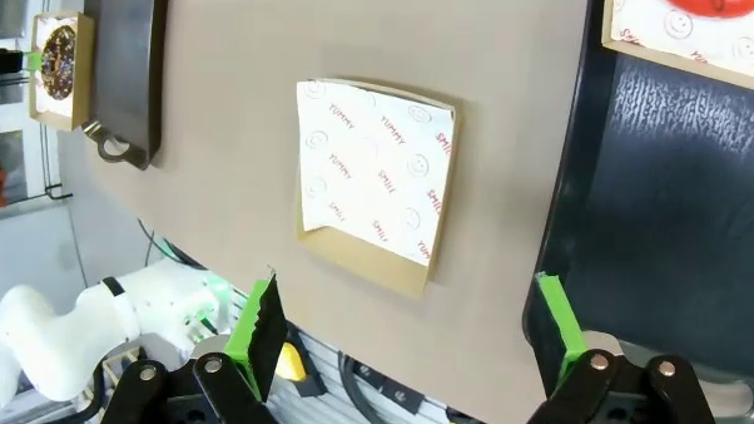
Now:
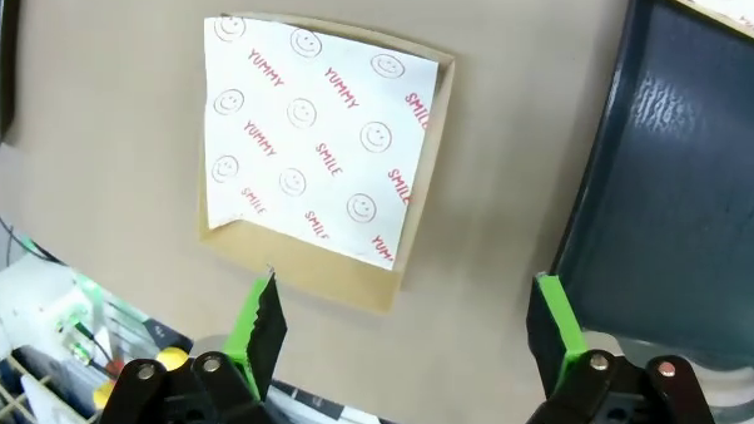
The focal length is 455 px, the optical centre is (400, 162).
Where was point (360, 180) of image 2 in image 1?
[408, 197]
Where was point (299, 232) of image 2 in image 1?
[368, 236]
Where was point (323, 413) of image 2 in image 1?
[403, 407]
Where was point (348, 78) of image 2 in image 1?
[396, 123]
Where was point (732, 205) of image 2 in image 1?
[705, 221]
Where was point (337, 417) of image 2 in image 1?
[415, 412]
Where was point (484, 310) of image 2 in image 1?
[500, 304]
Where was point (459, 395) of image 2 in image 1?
[485, 378]
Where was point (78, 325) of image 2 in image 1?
[204, 320]
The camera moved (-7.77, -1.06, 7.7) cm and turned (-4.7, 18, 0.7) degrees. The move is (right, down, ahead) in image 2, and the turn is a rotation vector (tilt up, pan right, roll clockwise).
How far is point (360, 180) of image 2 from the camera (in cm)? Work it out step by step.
Match in image 1: (408, 197)
Lens distortion: small
Without the rotation = (408, 197) rotated by (4.7, -18, -0.7) degrees = (261, 161)
Disparity in x = 261 - 360 = -99 px
Pixels from centre = 261 - 400 = -139 px
Depth = (focal length * move right - pixels from centre * move ahead) / disparity = (455 * (-7.77) - (-139) * 7.7) / (-99) = (-3535.35 - (-1070.3)) / (-99) = -2465.05 / (-99) = 24.9 cm
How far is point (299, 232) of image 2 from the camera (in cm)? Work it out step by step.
Match in image 1: (368, 236)
Lens distortion: small
Without the rotation = (368, 236) rotated by (4.7, -18, -0.7) degrees = (218, 203)
Disparity in x = 218 - 299 = -81 px
Pixels from centre = 218 - 400 = -182 px
Depth = (focal length * move right - pixels from centre * move ahead) / disparity = (455 * (-7.77) - (-182) * 7.7) / (-81) = (-3535.35 - (-1401.4)) / (-81) = -2133.95 / (-81) = 26.3 cm
